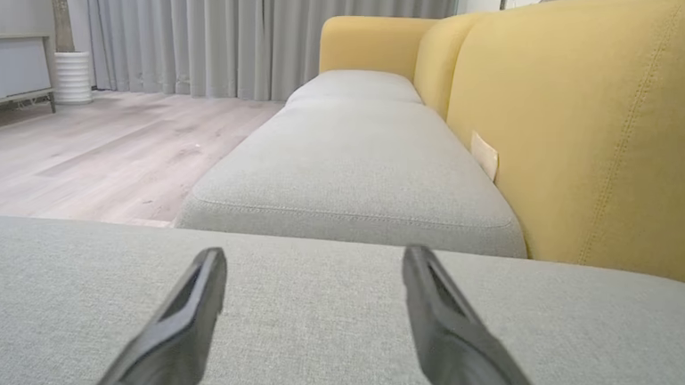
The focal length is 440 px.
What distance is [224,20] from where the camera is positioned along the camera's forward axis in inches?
146.40

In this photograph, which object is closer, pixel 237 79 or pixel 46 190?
pixel 46 190

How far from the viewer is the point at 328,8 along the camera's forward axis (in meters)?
3.678

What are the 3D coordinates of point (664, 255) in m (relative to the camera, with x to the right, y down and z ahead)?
(0.416, 0.083, 0.588)

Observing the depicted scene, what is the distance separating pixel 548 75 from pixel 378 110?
0.651 m

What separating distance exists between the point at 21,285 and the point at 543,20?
3.071 ft

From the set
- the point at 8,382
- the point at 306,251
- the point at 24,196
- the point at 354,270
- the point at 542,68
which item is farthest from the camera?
the point at 24,196

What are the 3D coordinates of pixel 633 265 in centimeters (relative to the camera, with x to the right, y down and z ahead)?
(38.3, 9.7, 59.6)

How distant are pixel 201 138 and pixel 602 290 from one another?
2.302 metres

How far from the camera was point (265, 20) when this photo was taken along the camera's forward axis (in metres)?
3.714

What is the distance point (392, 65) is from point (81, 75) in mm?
2252

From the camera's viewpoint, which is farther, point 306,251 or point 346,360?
point 306,251

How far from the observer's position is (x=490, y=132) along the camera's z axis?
104.6 cm

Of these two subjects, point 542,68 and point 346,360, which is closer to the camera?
point 346,360

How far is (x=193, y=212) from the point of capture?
0.688 m

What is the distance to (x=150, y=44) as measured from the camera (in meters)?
3.808

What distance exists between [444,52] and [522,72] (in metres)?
0.892

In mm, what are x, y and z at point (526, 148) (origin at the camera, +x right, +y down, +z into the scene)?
(324, -76, 810)

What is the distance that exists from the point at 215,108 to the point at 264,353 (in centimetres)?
328.2

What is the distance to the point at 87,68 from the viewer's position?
3207 mm

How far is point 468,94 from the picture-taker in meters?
1.343

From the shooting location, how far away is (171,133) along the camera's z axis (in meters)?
2.526

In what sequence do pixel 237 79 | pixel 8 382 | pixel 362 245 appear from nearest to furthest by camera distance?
pixel 8 382 → pixel 362 245 → pixel 237 79
